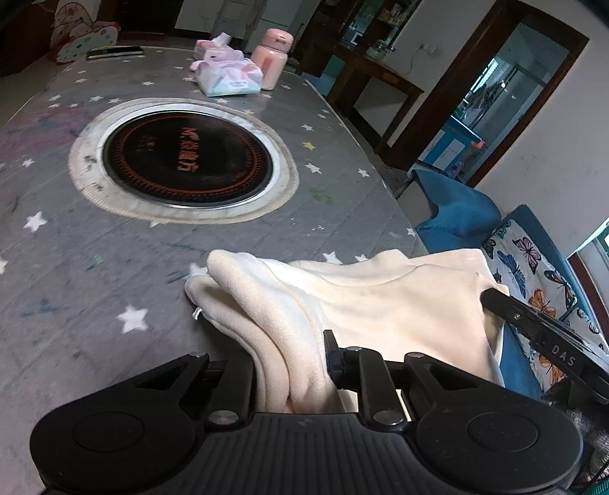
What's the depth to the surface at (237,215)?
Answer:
28.6 cm
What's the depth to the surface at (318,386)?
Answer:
10.4 cm
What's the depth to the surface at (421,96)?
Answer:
191.5 cm
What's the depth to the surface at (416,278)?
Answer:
20.3 cm
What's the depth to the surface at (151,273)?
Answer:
20.5 cm
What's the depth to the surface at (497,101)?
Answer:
261.2 cm
